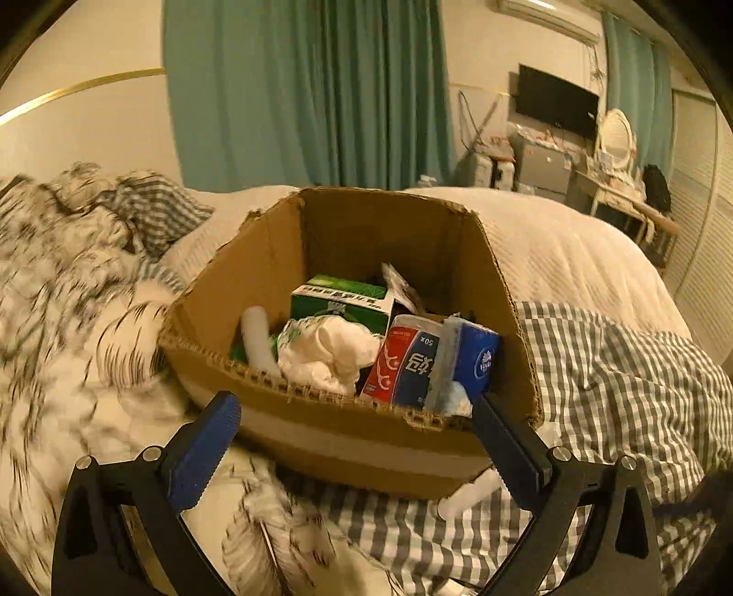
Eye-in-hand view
### Need the farther of point (x=343, y=549) and point (x=456, y=117) from the camera.
point (x=456, y=117)

### Order point (x=335, y=205) and point (x=411, y=398) by distance to the camera: which is closest?
point (x=411, y=398)

### Say whether point (x=339, y=170) is located less than 400 centimetres from the camera that shot this. Write 1 for yes and 0 for no.
1

### So how far is point (x=456, y=117) from point (x=318, y=498), in cm?
234.4 centimetres

### Estimate the distance from the camera to point (x=318, y=498). Answer in cm.
19.9 centimetres

### Please tell me the depth of point (x=261, y=538) as seen from the camera. Answer in cm.
11.1 centimetres

